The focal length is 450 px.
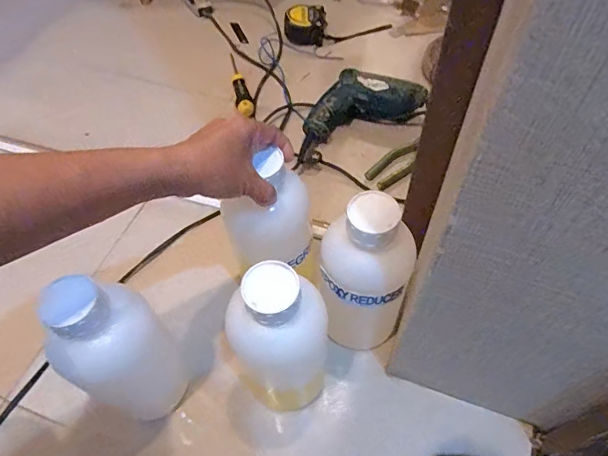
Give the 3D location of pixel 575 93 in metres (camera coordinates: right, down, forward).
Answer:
(0.116, -0.057, 0.194)

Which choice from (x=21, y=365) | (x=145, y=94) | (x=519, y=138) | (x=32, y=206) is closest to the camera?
(x=519, y=138)

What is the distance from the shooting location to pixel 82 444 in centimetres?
51.3

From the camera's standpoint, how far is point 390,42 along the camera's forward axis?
3.282ft

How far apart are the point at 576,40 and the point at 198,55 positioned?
94.1 centimetres

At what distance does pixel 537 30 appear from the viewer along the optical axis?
0.587ft

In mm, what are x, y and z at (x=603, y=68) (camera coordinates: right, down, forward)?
(120, -64, 182)

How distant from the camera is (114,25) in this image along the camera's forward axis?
41.47 inches

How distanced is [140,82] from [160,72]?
0.190 feet

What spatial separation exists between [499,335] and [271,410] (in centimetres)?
27.6

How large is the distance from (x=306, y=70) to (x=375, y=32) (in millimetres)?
205

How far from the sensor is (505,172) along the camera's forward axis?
24.0 centimetres

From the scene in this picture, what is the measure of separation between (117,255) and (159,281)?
0.295 feet

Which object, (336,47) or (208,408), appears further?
(336,47)

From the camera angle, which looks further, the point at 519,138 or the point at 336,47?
the point at 336,47

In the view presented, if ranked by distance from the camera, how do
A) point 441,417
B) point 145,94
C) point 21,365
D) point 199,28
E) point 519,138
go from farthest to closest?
point 199,28
point 145,94
point 21,365
point 441,417
point 519,138

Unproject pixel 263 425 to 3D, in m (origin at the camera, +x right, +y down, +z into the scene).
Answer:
(-0.047, 0.226, 0.518)

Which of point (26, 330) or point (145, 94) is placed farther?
point (145, 94)

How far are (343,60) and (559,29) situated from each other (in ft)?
2.726

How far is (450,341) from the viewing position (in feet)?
1.406

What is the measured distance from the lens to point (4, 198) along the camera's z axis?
0.281 metres

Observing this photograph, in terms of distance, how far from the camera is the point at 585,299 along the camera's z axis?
0.303 metres

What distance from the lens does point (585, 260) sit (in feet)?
0.902
